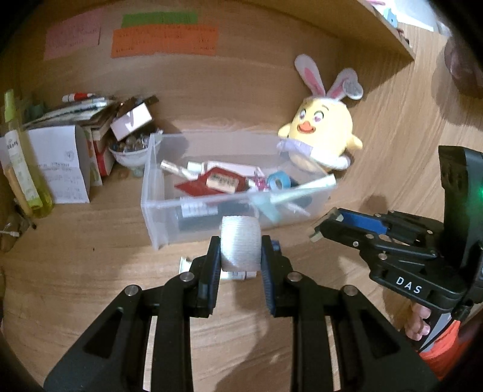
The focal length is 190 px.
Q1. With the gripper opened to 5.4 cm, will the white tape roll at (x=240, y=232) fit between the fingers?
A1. yes

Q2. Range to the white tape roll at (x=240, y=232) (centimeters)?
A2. 11 cm

